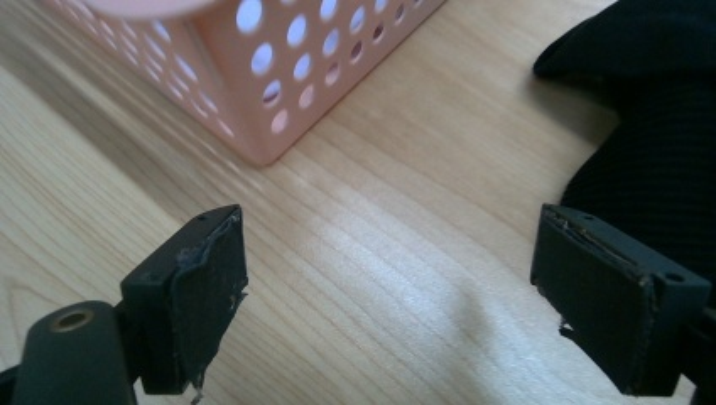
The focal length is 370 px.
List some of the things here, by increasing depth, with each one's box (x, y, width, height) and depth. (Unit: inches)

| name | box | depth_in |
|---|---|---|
| pink plastic basket | [44, 0, 400, 165] | 4.4 |
| black knit fabric | [534, 0, 182, 287] | 4.7 |

